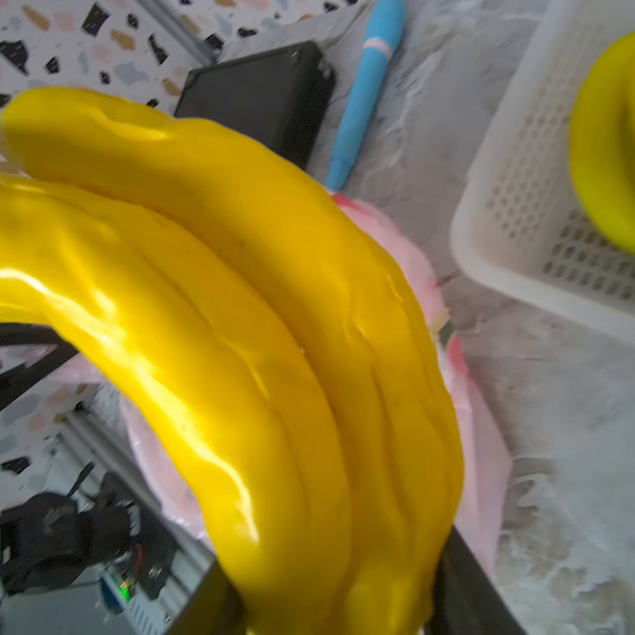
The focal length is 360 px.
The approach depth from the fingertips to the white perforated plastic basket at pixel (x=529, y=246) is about 0.228 metres.
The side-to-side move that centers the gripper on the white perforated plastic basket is 0.151 metres right.
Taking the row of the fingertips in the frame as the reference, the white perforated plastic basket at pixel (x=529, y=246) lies above it.
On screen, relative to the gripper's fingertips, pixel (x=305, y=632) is lower.
